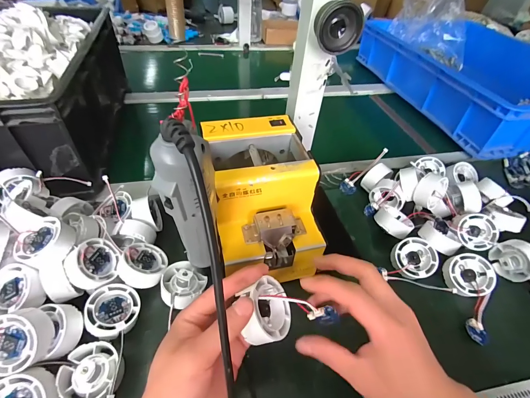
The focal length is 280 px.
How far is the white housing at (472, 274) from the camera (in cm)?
37.8
